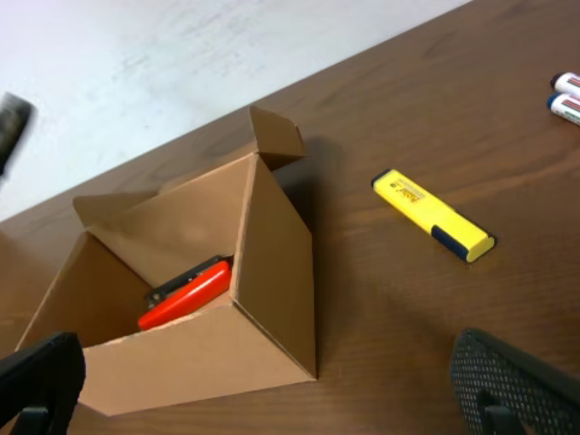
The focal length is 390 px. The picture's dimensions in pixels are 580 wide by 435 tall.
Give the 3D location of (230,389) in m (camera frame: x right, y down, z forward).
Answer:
(-0.042, 0.121, 0.272)

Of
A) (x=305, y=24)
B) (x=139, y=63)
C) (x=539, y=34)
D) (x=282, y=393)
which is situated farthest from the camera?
(x=139, y=63)

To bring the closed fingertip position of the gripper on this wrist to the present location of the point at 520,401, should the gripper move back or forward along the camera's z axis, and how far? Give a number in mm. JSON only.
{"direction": "back", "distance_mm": 21}

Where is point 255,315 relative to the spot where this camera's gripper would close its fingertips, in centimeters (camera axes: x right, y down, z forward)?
(-1.2, 1.9, 11.7)

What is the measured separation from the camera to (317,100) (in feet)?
1.734

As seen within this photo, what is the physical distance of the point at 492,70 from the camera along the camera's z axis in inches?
15.51

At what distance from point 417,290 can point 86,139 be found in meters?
0.678

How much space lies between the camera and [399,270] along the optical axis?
0.286m

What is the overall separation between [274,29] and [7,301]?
1.884 feet

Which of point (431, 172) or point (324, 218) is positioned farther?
point (324, 218)

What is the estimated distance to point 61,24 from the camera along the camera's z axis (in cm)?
56.5

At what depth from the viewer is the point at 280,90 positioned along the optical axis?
0.610 metres

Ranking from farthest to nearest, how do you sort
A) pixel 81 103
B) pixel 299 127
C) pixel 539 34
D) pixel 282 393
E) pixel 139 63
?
pixel 81 103
pixel 139 63
pixel 299 127
pixel 539 34
pixel 282 393

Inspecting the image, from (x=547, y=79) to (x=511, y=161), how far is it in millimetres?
103

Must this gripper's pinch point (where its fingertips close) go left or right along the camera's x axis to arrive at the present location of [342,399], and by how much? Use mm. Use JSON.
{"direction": "right", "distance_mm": 38}

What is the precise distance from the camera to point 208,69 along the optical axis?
1.971 feet

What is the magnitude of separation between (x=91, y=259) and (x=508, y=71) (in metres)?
0.427

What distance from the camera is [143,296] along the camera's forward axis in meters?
0.388

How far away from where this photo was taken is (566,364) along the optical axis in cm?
20.3

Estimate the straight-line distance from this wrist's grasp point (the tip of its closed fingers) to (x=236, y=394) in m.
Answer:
0.206

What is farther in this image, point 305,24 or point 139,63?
point 139,63

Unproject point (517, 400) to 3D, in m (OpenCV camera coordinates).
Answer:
(0.041, 0.033, 0.074)

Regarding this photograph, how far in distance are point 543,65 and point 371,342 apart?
298mm

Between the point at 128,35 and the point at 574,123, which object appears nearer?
the point at 574,123

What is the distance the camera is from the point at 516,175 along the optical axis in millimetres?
295

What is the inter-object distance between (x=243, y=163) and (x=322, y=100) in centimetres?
26.1

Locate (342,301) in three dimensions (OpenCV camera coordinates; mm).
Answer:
(38, 61, 290)
